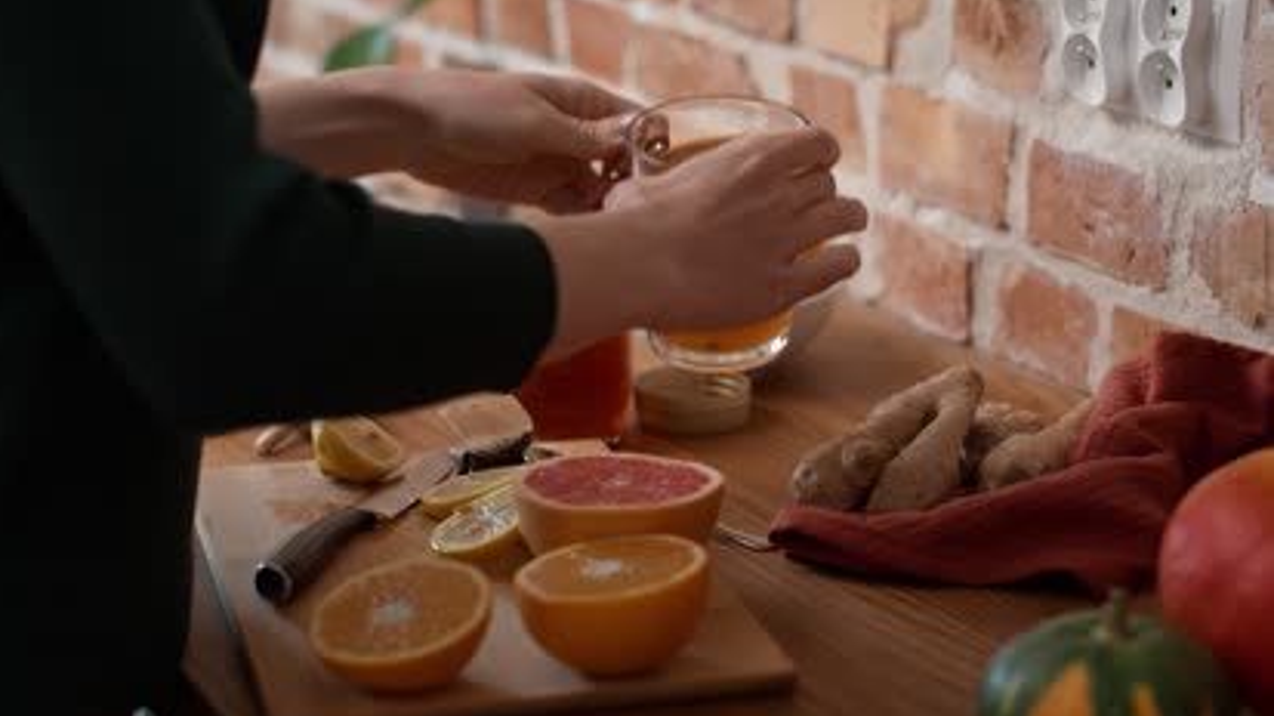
From the lens, the ginger root seen at (933, 449) is about 1.64 meters away.
A grasp on the sliced orange seen at (615, 600) requires a jaw opening of about 0.08 meters.
In real life, the citrus slice seen at (615, 498) is about 0.09 meters long.
To fit around the glass of tea, the fingers should spread 0.08 meters.
